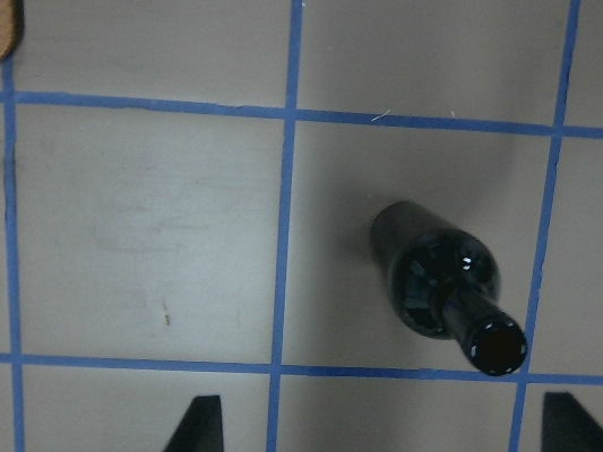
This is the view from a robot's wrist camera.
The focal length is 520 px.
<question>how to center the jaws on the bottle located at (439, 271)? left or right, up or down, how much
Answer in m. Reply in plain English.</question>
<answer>Before approaching the bottle located at (439, 271), the arm must first move 0.048 m to the right and 0.009 m up.</answer>
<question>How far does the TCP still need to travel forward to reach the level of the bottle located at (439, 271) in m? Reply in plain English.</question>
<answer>Moving straight along its axis, the tool tip reaches the level of the bottle located at (439, 271) after 0.154 m.</answer>
